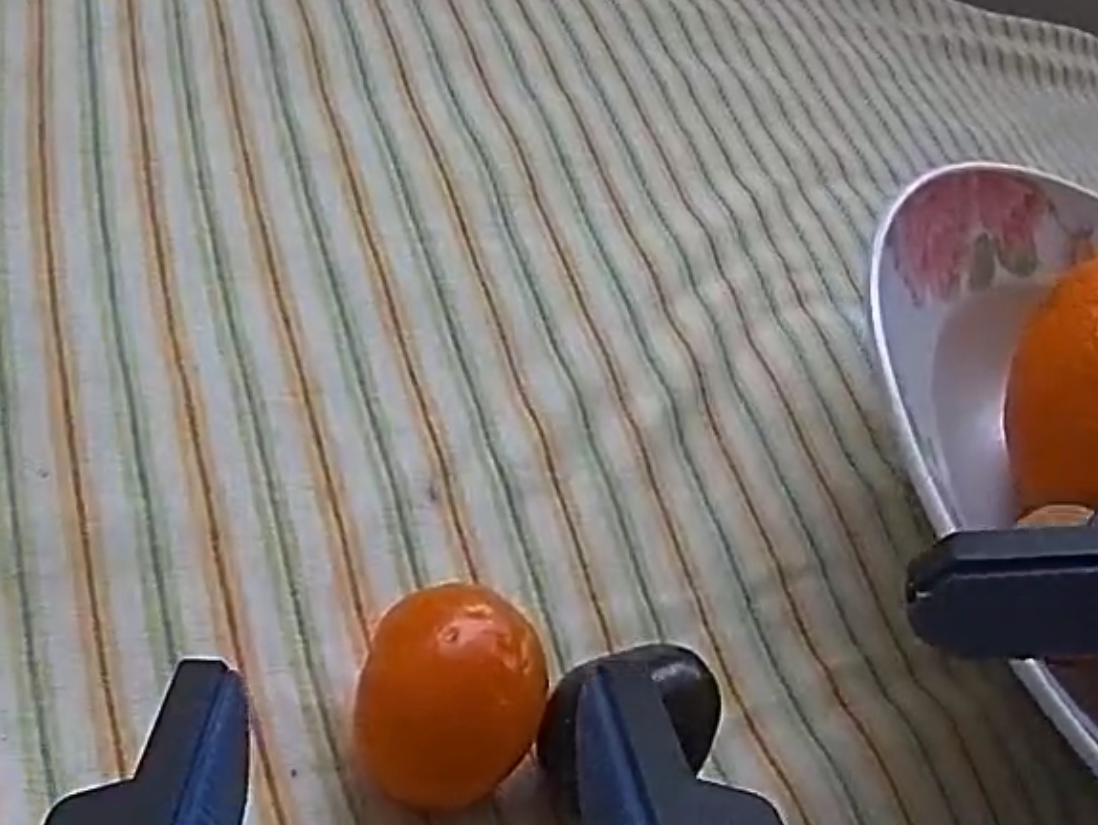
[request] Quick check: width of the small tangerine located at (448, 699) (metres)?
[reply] In reality, the small tangerine located at (448, 699) is 0.024 metres wide.
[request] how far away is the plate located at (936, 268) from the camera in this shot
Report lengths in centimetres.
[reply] The plate located at (936, 268) has a depth from the camera of 22.1 centimetres.
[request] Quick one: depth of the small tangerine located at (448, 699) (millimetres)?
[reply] In camera coordinates, the small tangerine located at (448, 699) has a depth of 138 millimetres.
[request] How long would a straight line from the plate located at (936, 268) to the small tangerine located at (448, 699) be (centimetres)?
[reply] Between the plate located at (936, 268) and the small tangerine located at (448, 699), the distance is 14.5 centimetres.
